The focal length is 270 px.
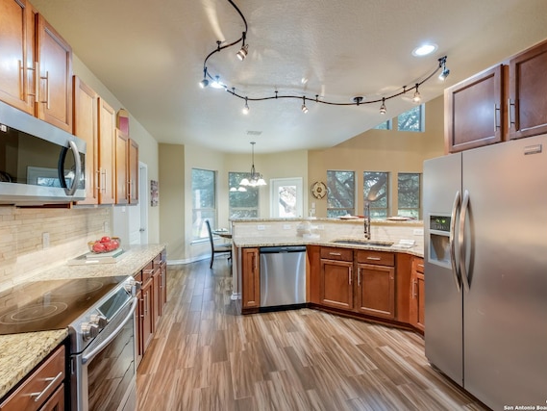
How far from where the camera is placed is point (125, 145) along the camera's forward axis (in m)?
2.80

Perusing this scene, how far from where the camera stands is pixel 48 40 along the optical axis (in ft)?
5.01

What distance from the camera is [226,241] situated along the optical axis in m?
6.72

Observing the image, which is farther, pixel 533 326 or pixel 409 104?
pixel 409 104

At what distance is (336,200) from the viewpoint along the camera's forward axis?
691 centimetres

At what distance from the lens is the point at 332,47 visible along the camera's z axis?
222 cm

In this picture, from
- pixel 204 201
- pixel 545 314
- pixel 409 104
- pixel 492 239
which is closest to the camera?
pixel 545 314

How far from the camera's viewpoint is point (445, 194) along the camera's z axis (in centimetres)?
202

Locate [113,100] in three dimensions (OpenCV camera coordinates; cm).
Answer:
(-192, -126, 326)

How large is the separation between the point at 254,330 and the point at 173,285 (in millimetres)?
2114

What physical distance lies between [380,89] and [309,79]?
896 mm

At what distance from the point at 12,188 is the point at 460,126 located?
2728mm

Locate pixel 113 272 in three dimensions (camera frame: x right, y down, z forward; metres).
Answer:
(-1.18, 0.50, 2.00)

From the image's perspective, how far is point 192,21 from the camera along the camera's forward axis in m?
1.90

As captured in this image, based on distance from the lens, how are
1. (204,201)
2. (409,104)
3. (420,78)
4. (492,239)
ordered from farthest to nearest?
(204,201) > (409,104) > (420,78) > (492,239)

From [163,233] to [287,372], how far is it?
14.3 feet

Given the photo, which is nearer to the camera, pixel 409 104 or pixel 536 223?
pixel 536 223

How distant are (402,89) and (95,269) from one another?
3514 millimetres

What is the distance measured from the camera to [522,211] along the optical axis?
1499 mm

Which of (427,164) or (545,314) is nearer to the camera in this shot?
(545,314)

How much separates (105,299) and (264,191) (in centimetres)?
581

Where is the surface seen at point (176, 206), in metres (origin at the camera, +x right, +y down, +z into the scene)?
(-2.10, 0.02, 5.85)

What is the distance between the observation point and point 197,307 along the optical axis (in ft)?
11.7
